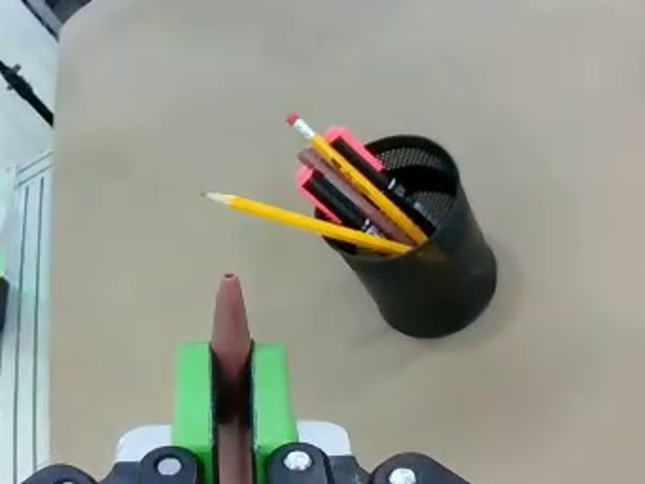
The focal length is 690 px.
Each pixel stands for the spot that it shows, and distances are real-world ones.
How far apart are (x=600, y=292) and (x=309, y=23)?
15.87 inches

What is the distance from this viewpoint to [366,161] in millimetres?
382

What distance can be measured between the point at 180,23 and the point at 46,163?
0.370m

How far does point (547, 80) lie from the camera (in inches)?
19.58

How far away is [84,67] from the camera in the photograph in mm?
806

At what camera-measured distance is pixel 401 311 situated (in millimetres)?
408

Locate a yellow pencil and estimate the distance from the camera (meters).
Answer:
(301, 222), 0.365 meters

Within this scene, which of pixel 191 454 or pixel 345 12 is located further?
pixel 345 12

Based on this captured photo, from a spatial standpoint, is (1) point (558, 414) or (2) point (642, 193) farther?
(2) point (642, 193)

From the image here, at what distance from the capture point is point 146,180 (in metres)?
0.629

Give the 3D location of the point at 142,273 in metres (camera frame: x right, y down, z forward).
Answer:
(-0.150, 0.027, 0.563)

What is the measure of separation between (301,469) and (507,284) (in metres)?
0.339

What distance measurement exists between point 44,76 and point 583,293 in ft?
6.660

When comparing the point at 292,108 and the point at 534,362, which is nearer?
the point at 534,362

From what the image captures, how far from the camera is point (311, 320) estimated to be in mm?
471

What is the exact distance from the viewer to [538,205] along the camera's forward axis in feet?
1.461

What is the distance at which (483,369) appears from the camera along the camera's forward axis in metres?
0.402

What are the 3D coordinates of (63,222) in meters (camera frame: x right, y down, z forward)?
(-0.256, -0.018, 0.649)
